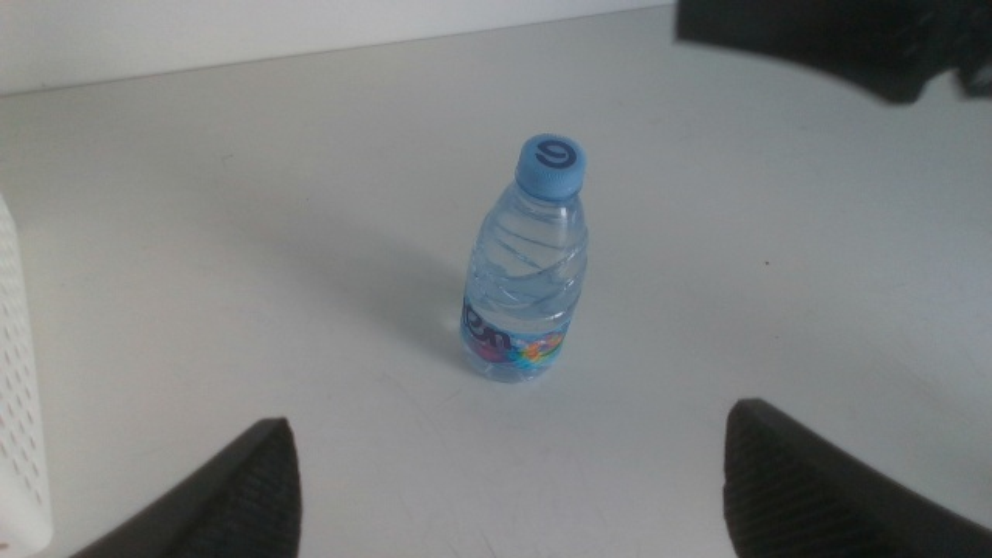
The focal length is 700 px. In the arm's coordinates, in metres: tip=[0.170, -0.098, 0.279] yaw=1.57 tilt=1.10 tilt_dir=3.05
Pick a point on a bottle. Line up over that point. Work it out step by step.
Bottle: pixel (529, 250)
Going straight down, the gripper lands: below the image
Offset right in the image ≈ 0.034 m
Offset up in the image ≈ 0.179 m
Image right, in the arm's axes = (cos(yaw), sin(yaw)) = (cos(1.57), sin(1.57)) = (0.001, 1.000)
Image up, in the arm's axes = (-sin(yaw), cos(yaw)) = (-1.000, 0.001)
Move = offset right × image right + offset up × image up = 0.034 × (0.001, 1.000) + 0.179 × (-1.000, 0.001) = (-0.179, 0.034) m
Goal = tip + move = (0.170, -0.098) + (-0.179, 0.034) = (-0.009, -0.064) m
Length of the move = √((-0.179)² + 0.034²) = 0.182 m
Lined up already (within 0.02 m)? 0.182 ≥ 0.02, so no
